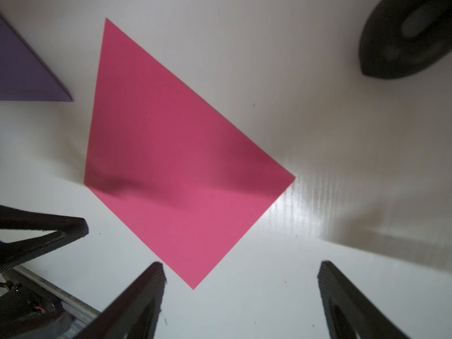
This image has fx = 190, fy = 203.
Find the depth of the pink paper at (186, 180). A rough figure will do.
130 millimeters

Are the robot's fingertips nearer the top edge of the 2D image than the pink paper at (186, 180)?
no

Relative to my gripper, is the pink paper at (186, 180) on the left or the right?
left

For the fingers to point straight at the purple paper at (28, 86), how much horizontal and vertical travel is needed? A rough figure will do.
left by 162 millimeters, then up by 74 millimeters

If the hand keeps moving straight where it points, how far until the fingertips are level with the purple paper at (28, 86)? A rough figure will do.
92 millimeters

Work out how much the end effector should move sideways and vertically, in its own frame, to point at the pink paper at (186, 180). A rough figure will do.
left by 36 millimeters, then up by 22 millimeters

